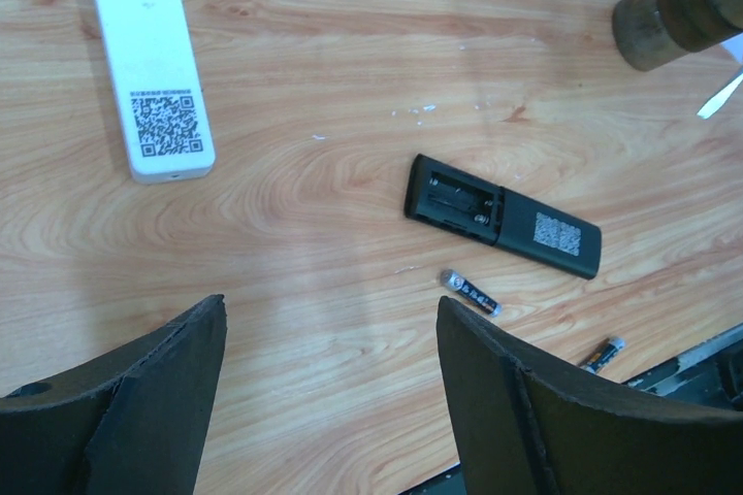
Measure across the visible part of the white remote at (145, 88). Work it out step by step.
True span ~ 3.5 cm
Endpoints: (115, 95), (198, 77)
Apparent span = sqrt((198 - 115)**2 + (95 - 77)**2) = 85 px
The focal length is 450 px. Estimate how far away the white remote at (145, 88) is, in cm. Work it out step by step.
Distance = focal length * true span / apparent span = 450 * 3.5 / 85 = 18.5 cm
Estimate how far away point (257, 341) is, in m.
0.22
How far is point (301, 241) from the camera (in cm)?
23.2
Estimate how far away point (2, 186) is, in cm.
18.1
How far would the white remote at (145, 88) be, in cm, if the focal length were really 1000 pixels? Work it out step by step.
Distance = focal length * true span / apparent span = 1000 * 3.5 / 85 = 41.2 cm
